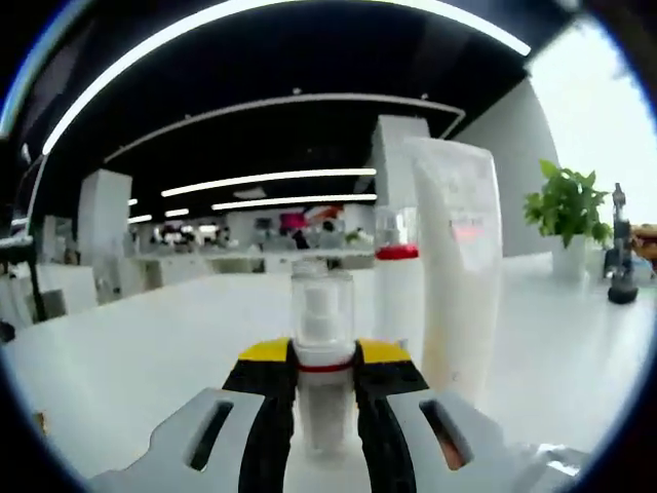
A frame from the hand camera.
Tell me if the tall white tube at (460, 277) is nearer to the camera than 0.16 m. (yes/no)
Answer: yes
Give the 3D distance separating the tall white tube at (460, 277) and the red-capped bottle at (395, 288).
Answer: 0.098 m
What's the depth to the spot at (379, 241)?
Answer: 0.205 m
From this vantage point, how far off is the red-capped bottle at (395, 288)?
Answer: 0.182 m
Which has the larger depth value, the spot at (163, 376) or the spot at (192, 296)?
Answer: the spot at (192, 296)
